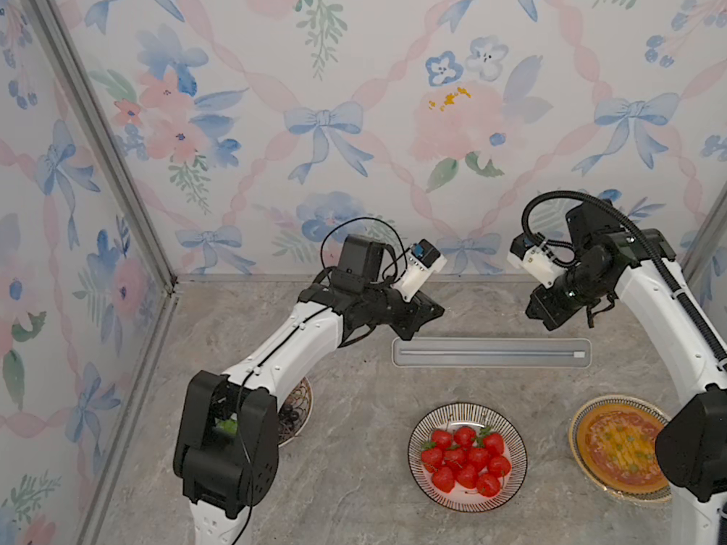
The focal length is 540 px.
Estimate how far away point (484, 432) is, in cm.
95.2
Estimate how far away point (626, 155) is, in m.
1.03
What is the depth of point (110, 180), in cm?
102.5
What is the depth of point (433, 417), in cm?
97.5
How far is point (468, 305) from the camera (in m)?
1.19
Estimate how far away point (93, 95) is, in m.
0.93
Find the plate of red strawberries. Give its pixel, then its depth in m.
(463, 457), 0.925 m
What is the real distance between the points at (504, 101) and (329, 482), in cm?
73.6
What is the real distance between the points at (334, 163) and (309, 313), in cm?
48.3
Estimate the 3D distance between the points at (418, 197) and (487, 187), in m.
0.14
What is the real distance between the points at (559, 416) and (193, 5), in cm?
92.4
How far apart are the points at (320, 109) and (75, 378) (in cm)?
63.3
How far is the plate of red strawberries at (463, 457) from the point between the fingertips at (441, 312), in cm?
25.1
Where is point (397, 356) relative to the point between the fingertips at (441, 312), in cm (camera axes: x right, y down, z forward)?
-7.5, 7.7, 4.7
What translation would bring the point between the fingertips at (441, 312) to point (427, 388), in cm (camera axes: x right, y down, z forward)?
-1.5, 14.3, 13.8
